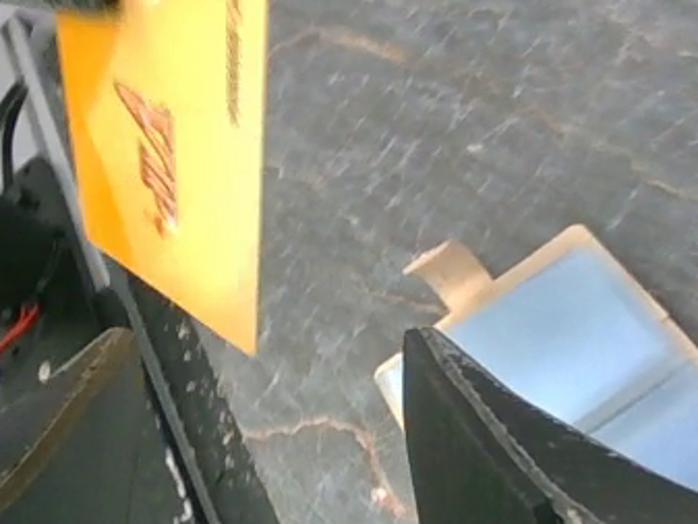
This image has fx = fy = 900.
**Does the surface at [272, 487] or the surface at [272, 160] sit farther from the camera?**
The surface at [272, 160]

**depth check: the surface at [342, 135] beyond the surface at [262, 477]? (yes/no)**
Yes

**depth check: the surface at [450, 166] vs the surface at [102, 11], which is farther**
The surface at [450, 166]

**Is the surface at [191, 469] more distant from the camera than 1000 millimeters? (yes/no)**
No

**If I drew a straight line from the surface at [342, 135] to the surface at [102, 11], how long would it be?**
~313 millimeters

